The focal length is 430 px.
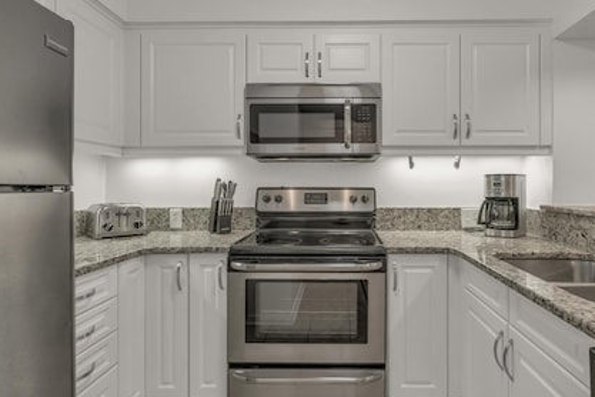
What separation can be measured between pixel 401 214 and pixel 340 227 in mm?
416

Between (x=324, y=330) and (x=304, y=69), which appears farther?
(x=304, y=69)

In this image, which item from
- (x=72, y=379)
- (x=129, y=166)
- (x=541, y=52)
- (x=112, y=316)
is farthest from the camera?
(x=129, y=166)

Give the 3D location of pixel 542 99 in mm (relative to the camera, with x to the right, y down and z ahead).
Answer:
(1457, -589, 2381)

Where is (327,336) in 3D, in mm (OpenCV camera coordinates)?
(156, 674, 2132)

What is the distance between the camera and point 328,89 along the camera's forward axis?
95.5 inches

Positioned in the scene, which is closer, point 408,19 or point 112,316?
point 112,316

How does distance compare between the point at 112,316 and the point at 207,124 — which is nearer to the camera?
the point at 112,316

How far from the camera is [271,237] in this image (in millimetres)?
2522

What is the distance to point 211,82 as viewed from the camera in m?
2.59

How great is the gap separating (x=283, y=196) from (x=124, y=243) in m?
0.94

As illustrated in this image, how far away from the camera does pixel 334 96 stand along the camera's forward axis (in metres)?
2.41

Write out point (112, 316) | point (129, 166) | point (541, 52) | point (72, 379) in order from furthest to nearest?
point (129, 166), point (541, 52), point (112, 316), point (72, 379)

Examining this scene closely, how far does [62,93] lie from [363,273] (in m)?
1.51

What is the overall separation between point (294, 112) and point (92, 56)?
3.63ft

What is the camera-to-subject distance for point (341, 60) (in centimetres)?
250

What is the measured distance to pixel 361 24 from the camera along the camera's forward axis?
2474 millimetres

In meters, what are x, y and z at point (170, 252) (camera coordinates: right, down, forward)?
(-0.62, 0.26, 2.21)

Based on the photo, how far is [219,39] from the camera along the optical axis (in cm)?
257

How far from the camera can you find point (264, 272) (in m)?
2.14

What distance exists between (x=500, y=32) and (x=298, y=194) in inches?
61.7

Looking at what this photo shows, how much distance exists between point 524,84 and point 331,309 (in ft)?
5.61

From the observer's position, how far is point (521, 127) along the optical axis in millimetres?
2408
